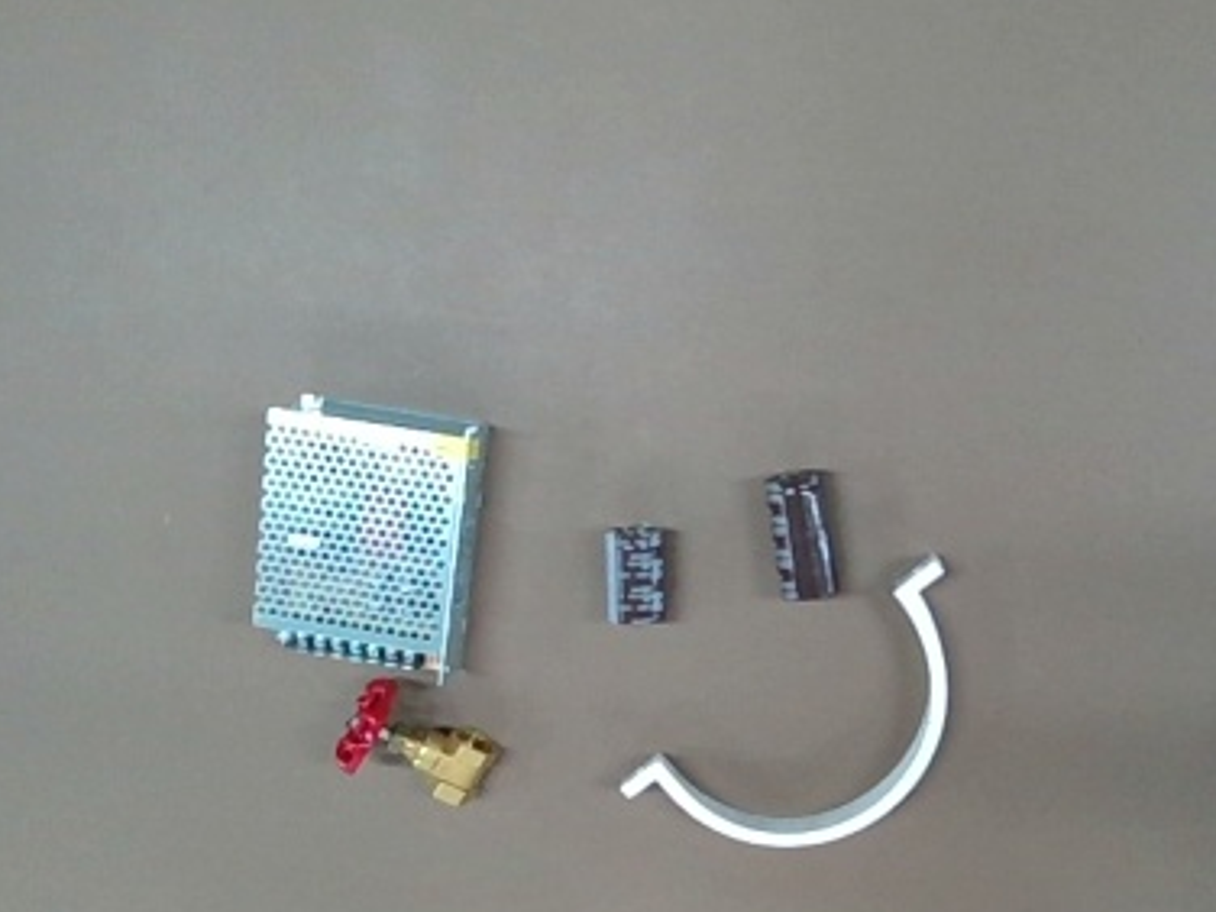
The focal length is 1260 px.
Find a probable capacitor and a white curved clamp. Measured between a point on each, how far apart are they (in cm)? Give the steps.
Probable capacitor: at (797, 496), depth ~ 61.0 cm
White curved clamp: at (832, 823), depth ~ 64.3 cm
Offset across the image ~ 16.5 cm
Depth offset = 64.3 - 61.0 = 3.3 cm
Total distance = sqrt(offset across the image**2 + depth offset**2) = sqrt(16.5**2 + 3.3**2) = 16.8 cm
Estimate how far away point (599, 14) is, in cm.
59.4
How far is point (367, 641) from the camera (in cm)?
62.5
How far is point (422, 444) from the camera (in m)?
0.600
